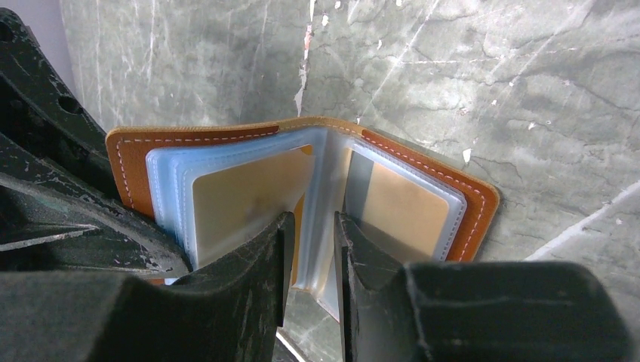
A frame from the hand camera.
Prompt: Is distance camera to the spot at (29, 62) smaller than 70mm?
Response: No.

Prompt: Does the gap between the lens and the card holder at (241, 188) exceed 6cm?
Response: Yes.

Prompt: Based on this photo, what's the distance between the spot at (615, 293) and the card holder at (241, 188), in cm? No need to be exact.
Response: Approx. 12cm.

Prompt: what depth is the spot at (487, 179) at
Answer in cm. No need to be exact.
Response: Approx. 11cm.

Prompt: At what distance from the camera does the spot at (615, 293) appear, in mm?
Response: Approx. 91mm.

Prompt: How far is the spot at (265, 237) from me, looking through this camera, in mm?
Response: Approx. 111mm.

